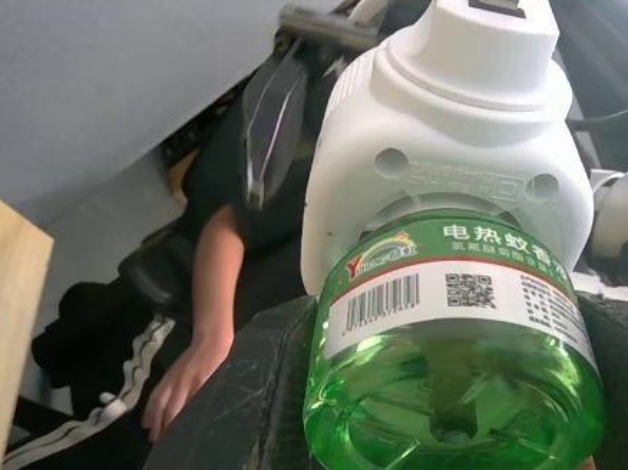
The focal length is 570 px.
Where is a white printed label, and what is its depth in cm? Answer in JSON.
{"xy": [443, 290], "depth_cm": 7.2}
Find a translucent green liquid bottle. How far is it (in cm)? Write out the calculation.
Position in the image: (456, 387)
Edge pixels: (313, 357), (592, 357)
Apparent size = 592 - 313 = 279 px
True size ≈ 3.8 cm
Distance = focal length · true size / apparent size = 570 · 3.8 / 279 = 7.8 cm
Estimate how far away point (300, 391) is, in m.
0.079
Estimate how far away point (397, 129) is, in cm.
9.1
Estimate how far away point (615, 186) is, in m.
0.316
